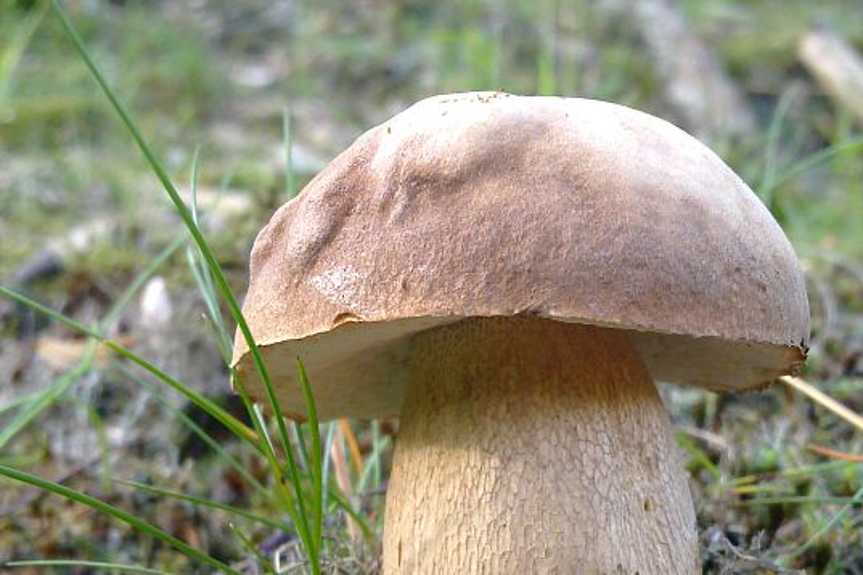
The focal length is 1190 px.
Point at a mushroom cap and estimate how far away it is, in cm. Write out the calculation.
Position in the image: (518, 251)
Edge pixels: (253, 260), (788, 241)
Size in the image = sqrt((788 - 253)^2 + (260 - 241)^2) = 535 px
Physical size: about 8.6 cm
Depth = focal length * physical size / size in the image = 1190 * 8.6 / 535 = 19.1 cm
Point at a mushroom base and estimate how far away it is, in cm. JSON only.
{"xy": [548, 553], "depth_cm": 20.8}
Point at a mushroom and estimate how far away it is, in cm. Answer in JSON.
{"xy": [532, 397], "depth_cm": 21.4}
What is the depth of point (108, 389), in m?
0.36
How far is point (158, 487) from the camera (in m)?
0.33
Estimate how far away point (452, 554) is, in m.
0.22
